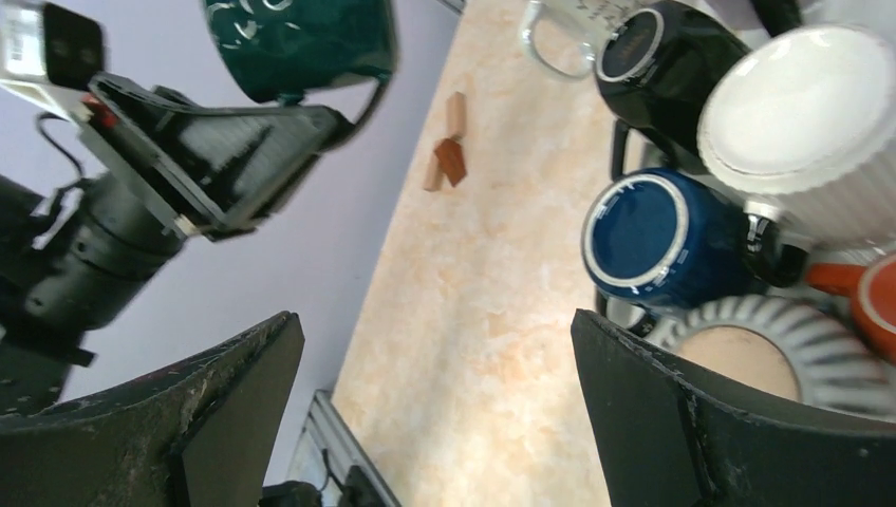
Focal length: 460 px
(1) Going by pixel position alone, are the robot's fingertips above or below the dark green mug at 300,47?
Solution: Below
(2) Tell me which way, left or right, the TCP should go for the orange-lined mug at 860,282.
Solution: Right
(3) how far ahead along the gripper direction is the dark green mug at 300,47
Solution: 138 millimetres
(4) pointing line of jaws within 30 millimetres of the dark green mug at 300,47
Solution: No
